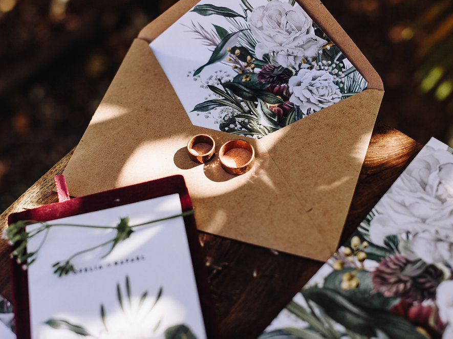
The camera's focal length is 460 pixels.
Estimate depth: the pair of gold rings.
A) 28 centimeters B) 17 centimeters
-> A
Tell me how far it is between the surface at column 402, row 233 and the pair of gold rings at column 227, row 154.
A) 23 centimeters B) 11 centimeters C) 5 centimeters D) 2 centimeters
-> B
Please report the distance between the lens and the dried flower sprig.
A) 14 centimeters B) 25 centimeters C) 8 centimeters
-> B
